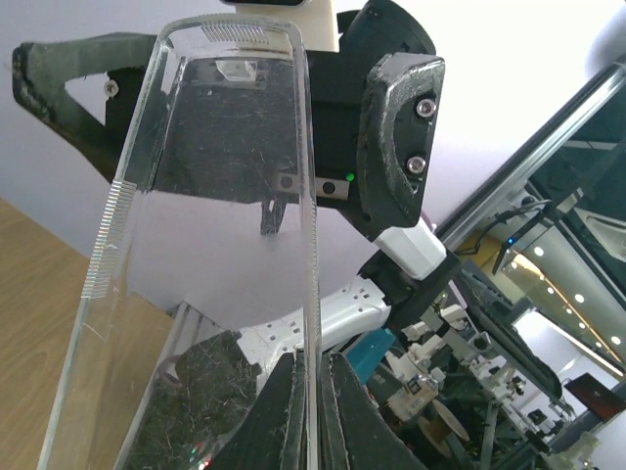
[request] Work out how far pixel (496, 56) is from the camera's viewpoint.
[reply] 68 centimeters
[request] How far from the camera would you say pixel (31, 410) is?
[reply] 37 centimeters
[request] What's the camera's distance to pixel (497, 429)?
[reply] 266 centimeters
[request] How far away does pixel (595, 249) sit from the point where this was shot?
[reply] 327 centimeters
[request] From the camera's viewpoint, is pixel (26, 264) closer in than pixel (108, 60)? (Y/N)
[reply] N
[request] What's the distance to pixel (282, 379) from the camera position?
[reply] 8 centimeters
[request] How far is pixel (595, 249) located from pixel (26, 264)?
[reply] 396 centimeters
